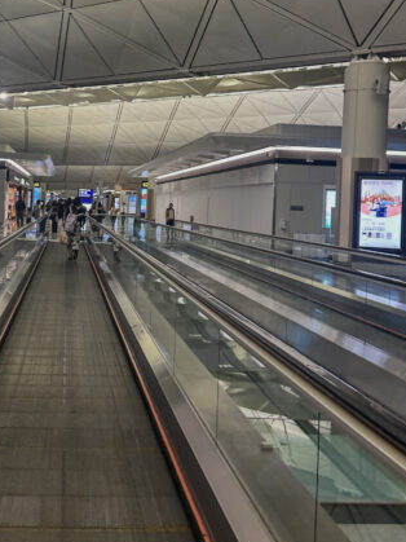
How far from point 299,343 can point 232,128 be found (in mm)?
46079

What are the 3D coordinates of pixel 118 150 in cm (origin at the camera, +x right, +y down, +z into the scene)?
(-876, -1245, 6452)

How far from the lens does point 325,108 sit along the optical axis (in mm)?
51040

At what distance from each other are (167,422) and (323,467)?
9.38 feet

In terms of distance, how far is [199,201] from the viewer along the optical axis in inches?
1735

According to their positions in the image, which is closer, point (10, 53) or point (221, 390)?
point (221, 390)

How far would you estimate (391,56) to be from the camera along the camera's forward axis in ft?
67.5

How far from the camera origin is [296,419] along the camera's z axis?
406 centimetres

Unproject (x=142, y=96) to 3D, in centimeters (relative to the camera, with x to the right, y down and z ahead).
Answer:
(-439, -1279, 4549)

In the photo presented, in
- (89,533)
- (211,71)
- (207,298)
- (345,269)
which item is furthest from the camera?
(211,71)

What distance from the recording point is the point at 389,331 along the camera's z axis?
1037 cm

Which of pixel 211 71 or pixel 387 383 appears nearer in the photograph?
pixel 387 383

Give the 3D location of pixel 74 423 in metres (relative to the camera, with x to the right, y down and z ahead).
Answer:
(-1.28, 1.50, 6.36)

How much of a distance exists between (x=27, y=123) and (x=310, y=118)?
25111mm

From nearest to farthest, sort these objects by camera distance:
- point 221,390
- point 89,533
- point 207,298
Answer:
point 89,533 < point 221,390 < point 207,298

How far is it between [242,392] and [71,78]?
79.2 feet

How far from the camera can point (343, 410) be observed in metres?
3.19

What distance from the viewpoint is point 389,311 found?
35.0 ft

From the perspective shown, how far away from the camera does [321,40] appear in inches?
802

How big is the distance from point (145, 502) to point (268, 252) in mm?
9968

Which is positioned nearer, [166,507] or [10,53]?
[166,507]

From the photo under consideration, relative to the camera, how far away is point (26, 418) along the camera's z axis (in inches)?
255

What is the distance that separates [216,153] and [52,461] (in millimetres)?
28893
